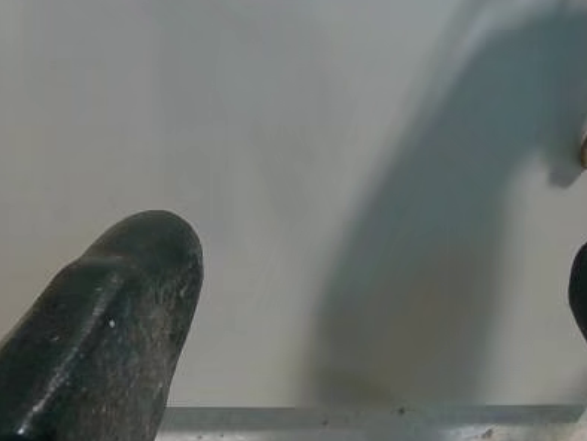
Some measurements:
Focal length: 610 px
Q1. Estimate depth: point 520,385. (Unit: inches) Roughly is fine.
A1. I'd estimate 8 in.

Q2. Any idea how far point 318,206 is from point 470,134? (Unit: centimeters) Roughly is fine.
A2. Around 4 cm, point to point.

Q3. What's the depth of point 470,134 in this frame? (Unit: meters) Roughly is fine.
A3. 0.14 m.

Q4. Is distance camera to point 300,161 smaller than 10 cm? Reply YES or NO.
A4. NO

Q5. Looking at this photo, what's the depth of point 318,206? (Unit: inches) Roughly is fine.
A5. The depth is 6 in.

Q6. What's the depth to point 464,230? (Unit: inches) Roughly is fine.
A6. Depth: 6 in.

